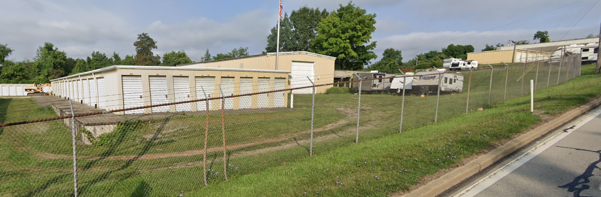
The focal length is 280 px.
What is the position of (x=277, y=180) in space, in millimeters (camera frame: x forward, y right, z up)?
(4973, -412, -1463)

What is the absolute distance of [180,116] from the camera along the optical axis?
7.68 m

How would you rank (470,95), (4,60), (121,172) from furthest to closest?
(4,60) → (470,95) → (121,172)

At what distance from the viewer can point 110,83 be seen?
574 inches

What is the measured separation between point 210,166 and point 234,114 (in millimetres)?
1563

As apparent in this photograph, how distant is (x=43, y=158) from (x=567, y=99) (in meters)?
16.9

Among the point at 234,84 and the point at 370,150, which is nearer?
the point at 370,150

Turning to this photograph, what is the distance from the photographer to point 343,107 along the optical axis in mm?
12812

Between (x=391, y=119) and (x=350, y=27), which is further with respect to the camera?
(x=350, y=27)

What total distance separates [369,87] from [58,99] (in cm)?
3295

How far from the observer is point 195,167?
625 centimetres

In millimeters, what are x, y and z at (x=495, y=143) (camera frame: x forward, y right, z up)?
(5988, 4201, -961)

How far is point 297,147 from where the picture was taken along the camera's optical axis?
768 centimetres

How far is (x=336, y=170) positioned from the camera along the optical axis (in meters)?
5.08

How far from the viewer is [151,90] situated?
14602mm

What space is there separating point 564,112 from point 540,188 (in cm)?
633

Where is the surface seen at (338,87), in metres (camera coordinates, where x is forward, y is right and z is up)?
(29.38, 4.06, 1.15)

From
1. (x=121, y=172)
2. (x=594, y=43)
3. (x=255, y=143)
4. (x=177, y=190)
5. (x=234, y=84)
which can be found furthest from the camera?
(x=594, y=43)

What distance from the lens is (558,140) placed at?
21.0ft

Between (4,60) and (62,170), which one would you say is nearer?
(62,170)

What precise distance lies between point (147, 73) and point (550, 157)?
51.7 ft

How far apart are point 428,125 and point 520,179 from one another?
4.38 m

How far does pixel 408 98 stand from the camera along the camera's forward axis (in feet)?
38.5
